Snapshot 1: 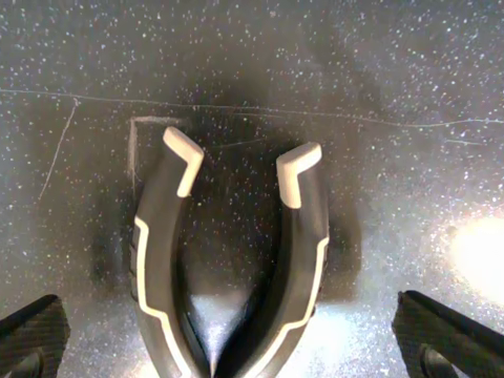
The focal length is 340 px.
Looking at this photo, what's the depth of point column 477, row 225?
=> 122 mm
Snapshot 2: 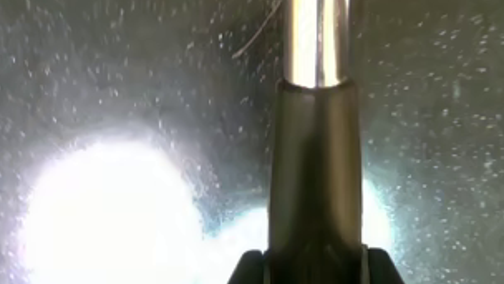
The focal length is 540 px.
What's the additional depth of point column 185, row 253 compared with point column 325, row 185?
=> 108 mm
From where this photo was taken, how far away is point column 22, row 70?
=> 185 mm
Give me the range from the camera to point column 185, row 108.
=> 186 mm
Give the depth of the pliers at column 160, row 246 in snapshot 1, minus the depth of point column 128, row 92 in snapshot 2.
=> -93 mm
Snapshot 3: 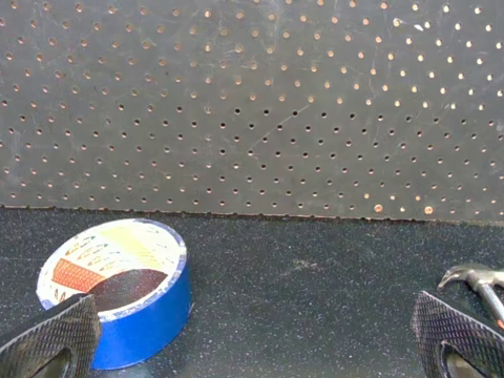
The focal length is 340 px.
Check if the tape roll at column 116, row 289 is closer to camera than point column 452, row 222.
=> yes
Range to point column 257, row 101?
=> 301 mm
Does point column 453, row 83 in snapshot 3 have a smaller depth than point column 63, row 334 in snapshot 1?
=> no
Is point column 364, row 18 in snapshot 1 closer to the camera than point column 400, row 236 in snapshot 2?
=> yes
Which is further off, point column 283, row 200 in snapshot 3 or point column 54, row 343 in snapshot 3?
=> point column 283, row 200 in snapshot 3
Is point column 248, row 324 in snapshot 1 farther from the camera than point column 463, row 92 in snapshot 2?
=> no
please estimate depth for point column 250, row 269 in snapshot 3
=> 288 mm
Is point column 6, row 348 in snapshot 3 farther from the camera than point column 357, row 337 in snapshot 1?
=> no
